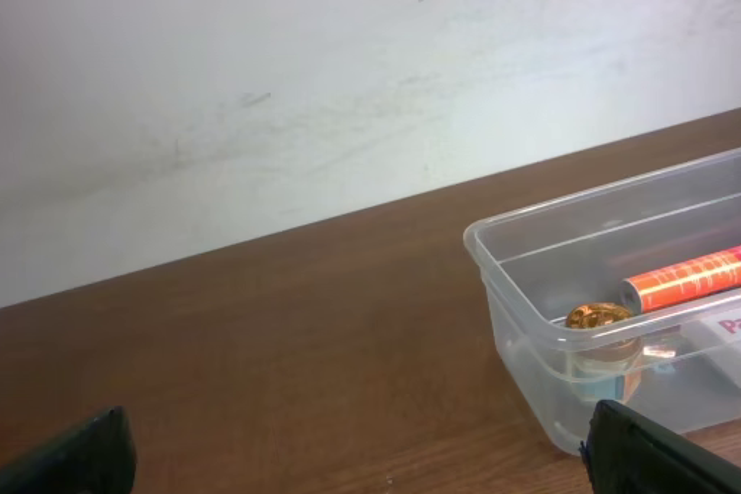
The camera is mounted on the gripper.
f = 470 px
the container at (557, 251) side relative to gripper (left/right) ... right
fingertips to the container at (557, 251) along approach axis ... 9 inches
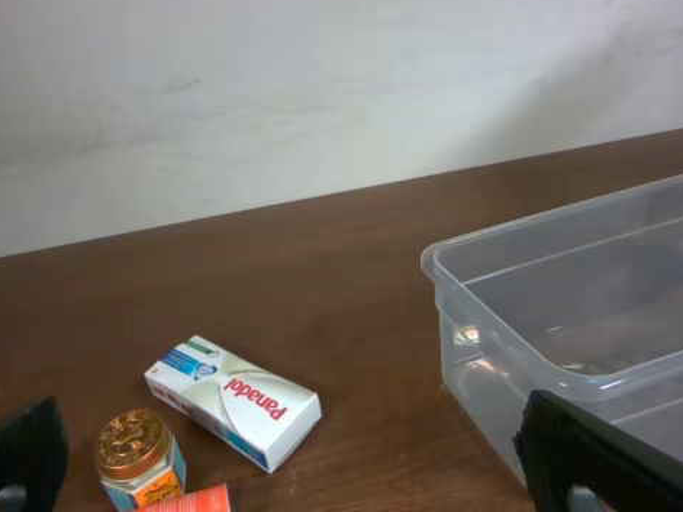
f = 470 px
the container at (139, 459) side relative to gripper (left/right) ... left
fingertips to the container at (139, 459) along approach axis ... 4 inches
